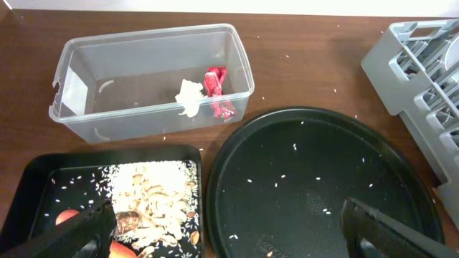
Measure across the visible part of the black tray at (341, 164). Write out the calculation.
Real span ≈ 35.5 cm
Edge pixels: (209, 182), (421, 182)
Span in the image = 421 - 209 = 212 px
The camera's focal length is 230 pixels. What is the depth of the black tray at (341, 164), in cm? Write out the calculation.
Depth = focal length × real span / span in the image = 230 × 35.5 / 212 = 38.5 cm
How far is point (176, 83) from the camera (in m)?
0.498
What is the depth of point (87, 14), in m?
0.611
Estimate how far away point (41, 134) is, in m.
0.425
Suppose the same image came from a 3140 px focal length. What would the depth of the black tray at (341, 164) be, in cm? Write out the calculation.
Depth = focal length × real span / span in the image = 3140 × 35.5 / 212 = 525.8 cm
